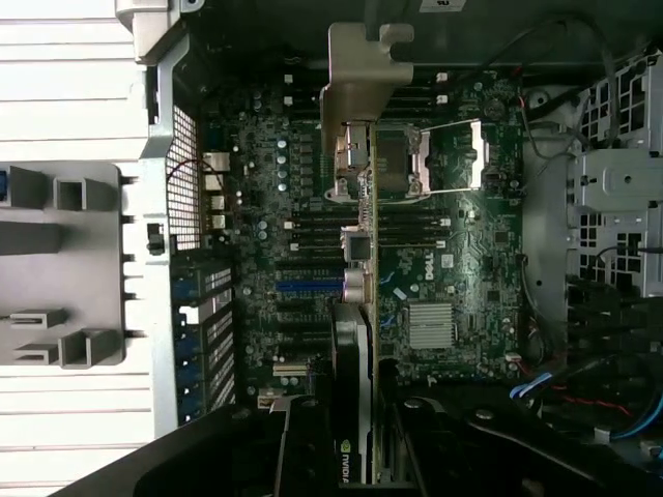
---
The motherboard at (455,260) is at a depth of sixteen inches.
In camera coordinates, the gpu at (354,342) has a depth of five inches.
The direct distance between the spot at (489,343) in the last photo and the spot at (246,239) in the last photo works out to ten inches.
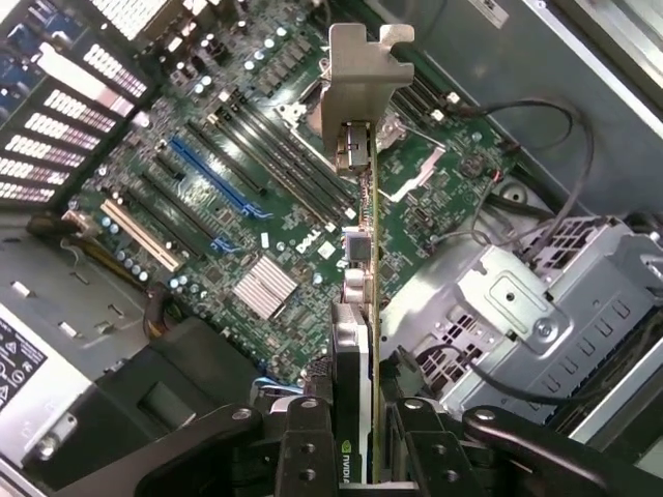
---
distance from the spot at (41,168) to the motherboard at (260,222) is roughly seven inches
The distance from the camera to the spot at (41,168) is thirteen inches.
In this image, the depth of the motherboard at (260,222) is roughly fifteen inches.
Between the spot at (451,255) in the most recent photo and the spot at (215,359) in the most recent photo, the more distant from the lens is the spot at (451,255) in the most recent photo.
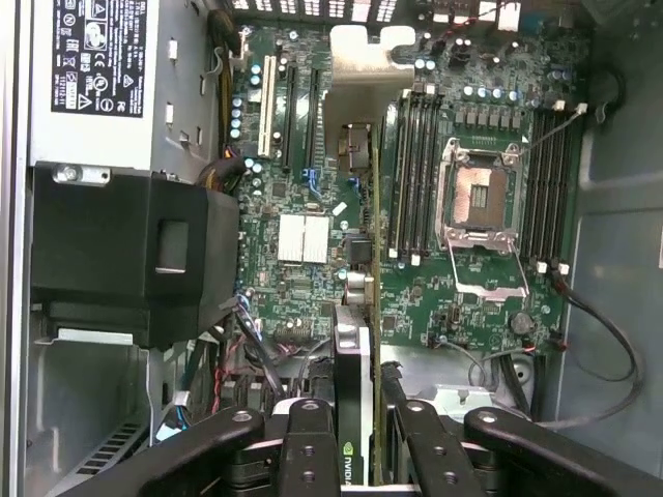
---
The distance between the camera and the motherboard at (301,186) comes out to fifteen inches.
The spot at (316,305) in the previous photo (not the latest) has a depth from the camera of fifteen inches.
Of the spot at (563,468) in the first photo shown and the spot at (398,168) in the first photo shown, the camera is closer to the spot at (563,468) in the first photo shown.
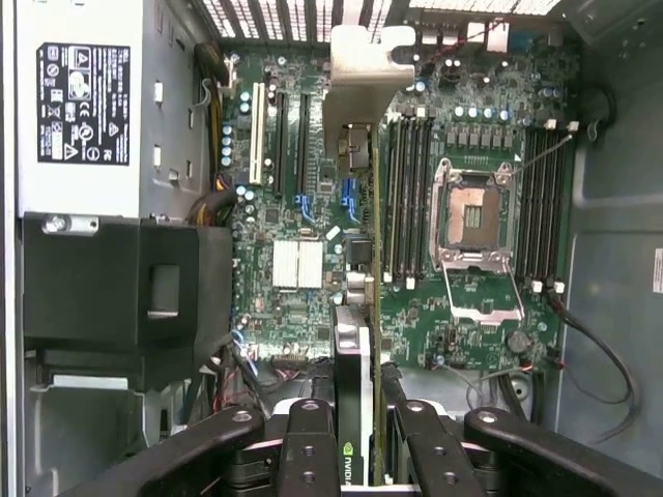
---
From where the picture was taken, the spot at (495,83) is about fourteen inches away.
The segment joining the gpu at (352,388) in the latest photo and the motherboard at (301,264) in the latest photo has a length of ten inches.
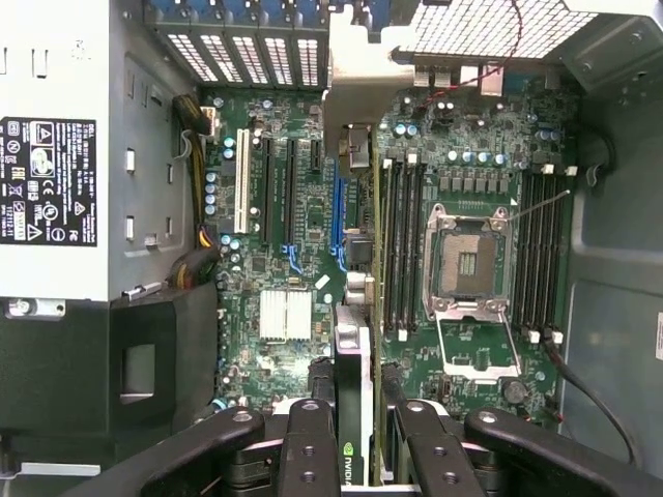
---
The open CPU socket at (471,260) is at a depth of fourteen inches.
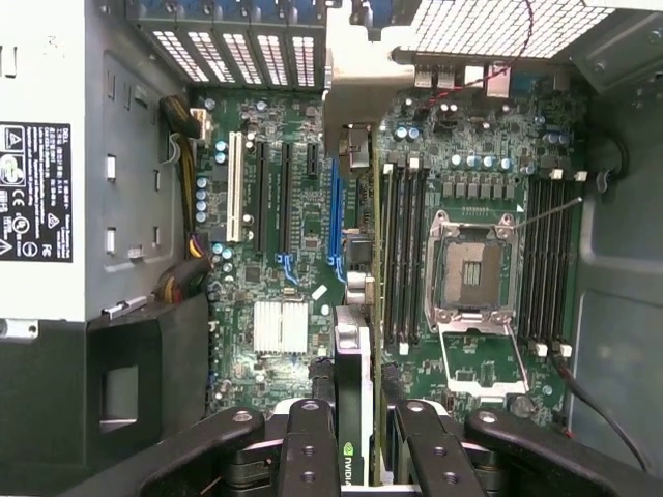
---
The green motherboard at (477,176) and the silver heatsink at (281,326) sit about eight inches from each other.
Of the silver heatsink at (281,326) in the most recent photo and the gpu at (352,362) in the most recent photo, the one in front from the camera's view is the gpu.
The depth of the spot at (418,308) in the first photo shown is sixteen inches.
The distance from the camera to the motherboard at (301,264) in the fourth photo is fourteen inches.
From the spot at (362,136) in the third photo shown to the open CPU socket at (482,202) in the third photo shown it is eleven inches.
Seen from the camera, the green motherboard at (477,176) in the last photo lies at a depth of thirteen inches.
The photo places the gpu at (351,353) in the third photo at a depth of five inches.
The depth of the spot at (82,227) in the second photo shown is fourteen inches.
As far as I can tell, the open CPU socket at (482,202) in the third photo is fifteen inches from the camera.
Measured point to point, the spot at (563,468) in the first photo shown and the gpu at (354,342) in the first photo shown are three inches apart.
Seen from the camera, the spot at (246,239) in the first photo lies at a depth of sixteen inches.
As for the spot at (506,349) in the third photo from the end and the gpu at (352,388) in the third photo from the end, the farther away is the spot at (506,349) in the third photo from the end.
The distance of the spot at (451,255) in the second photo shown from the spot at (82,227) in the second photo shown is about thirteen inches.
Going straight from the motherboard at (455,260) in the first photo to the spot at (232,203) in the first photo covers nine inches.
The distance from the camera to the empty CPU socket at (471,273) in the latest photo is thirteen inches.
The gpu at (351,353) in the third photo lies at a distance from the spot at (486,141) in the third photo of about twelve inches.
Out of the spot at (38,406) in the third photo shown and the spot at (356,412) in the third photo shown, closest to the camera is the spot at (356,412) in the third photo shown.
